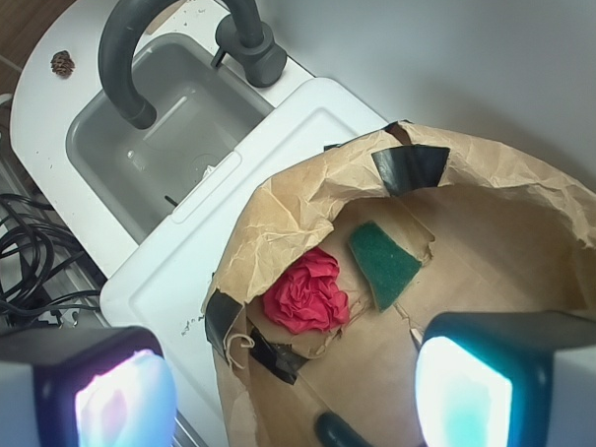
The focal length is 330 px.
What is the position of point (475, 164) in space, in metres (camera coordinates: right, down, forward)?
(0.089, -0.029, 0.165)

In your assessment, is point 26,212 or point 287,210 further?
point 26,212

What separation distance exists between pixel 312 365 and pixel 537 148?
20.7cm

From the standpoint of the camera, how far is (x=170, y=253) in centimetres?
27.7

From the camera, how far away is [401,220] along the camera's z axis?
0.824 ft

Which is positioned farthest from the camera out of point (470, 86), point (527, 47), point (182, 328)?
point (182, 328)

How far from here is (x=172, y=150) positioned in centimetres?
38.3

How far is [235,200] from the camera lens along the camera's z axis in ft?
0.919

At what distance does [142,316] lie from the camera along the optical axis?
27.0 cm

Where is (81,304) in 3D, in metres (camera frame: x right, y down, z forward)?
(-0.200, 0.075, 0.280)

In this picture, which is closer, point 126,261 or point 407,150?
point 407,150

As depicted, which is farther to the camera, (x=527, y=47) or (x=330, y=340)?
(x=330, y=340)

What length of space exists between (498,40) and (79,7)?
0.472m

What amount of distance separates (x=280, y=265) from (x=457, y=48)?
0.154 m

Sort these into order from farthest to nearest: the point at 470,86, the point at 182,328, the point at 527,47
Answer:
the point at 182,328, the point at 470,86, the point at 527,47

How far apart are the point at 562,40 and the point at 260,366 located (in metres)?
0.263

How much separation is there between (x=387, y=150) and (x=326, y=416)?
0.194 metres

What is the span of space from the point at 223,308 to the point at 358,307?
0.130 metres

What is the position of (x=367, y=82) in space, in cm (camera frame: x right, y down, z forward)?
(5.6, -11.3, 26.2)

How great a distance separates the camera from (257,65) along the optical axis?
0.286 meters

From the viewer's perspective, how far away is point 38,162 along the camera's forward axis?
1.089 ft

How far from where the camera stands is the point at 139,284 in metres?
0.274

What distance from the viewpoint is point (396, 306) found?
0.809 ft
